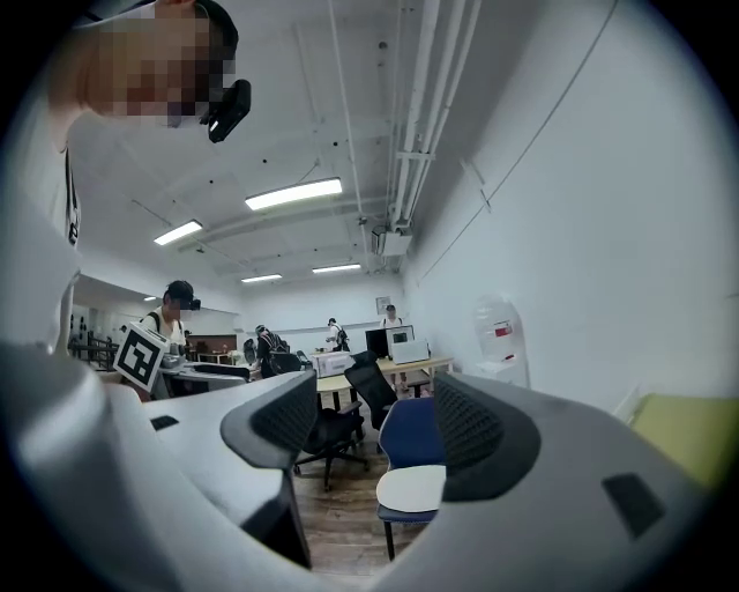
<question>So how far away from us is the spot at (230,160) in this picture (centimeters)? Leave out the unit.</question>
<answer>185.4</answer>
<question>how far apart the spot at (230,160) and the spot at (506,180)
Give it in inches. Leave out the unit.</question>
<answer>137.9</answer>
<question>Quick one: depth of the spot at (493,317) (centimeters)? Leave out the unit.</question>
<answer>116.6</answer>
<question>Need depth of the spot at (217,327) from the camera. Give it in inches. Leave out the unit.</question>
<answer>207.5</answer>
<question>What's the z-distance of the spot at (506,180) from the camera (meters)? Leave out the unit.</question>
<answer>1.003</answer>
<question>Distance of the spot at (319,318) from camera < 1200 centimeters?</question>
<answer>Yes.</answer>
